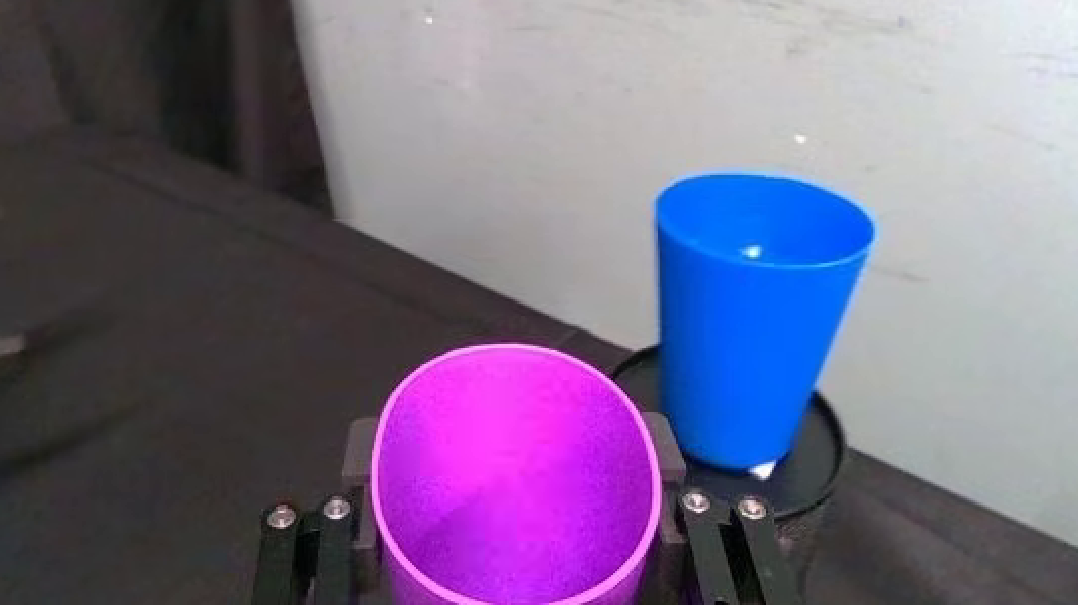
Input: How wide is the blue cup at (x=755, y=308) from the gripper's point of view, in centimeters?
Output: 5cm, roughly.
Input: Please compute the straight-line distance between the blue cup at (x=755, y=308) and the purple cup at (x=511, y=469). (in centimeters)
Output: They're about 9cm apart.
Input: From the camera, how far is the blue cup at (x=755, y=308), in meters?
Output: 0.22m.
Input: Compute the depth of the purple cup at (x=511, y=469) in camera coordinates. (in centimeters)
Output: The depth is 17cm.
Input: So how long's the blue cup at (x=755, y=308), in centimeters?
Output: I'd guess 9cm.
